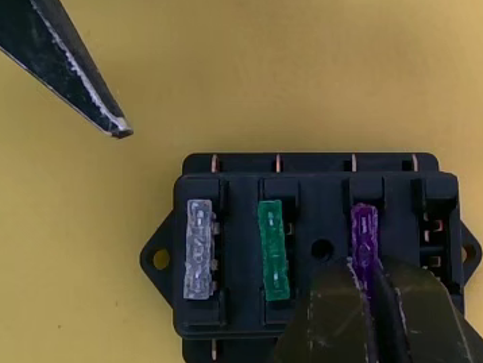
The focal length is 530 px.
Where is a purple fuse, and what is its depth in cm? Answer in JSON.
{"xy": [363, 216], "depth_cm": 11.5}
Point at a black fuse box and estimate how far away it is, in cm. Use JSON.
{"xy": [228, 328], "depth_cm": 11.8}
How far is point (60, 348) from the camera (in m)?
0.128
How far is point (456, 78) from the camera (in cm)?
14.6
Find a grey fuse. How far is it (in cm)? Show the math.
Location: (199, 286)
Edge pixels: (199, 200), (199, 298)
Span in pixels = 298 − 200 = 98 px
Physical span ≈ 2.1 cm
Depth = focal length × physical span ÷ span in pixels = 530 × 2.1 ÷ 98 = 11.4 cm
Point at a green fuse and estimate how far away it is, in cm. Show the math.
Location: (277, 286)
Edge pixels: (268, 202), (278, 300)
Span in pixels = √((278 − 268)² + (300 − 202)²) = 99 px
Physical span ≈ 2.2 cm
Depth = focal length × physical span ÷ span in pixels = 530 × 2.2 ÷ 99 = 11.8 cm
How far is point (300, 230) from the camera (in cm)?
12.1
